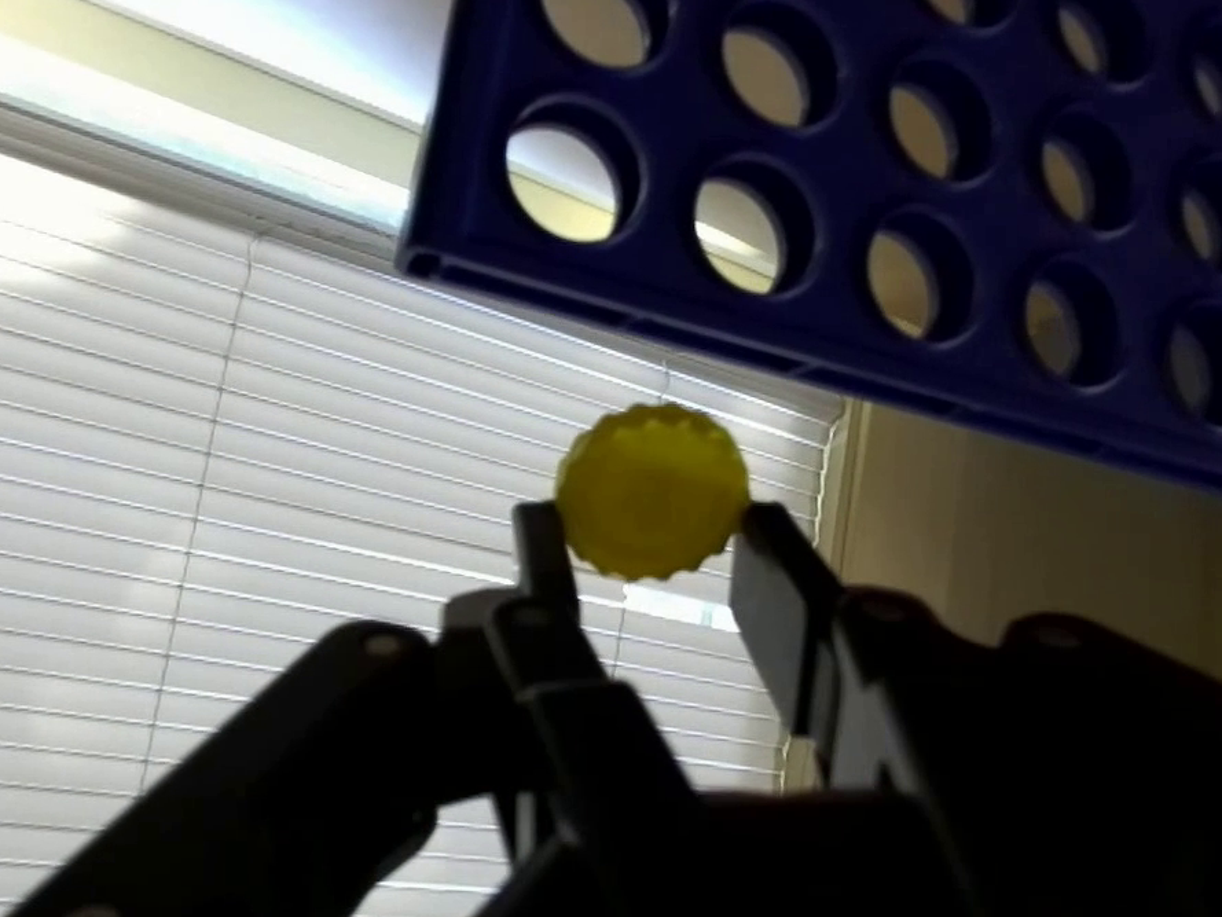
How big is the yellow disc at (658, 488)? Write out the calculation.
Actual size ~ 3.0 cm
Edges: (563, 519), (742, 462)
Size in the image = sqrt((742 - 563)**2 + (519 - 462)**2) = 188 px
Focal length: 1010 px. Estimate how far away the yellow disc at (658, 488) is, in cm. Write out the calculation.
Depth = focal length * actual size / size in the image = 1010 * 3.0 / 188 = 16.1 cm
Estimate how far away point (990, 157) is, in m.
0.191
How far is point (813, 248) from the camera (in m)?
0.180
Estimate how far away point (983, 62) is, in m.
0.192
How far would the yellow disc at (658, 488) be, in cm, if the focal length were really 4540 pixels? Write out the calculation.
Depth = focal length * actual size / size in the image = 4540 * 3.0 / 188 = 72.4 cm
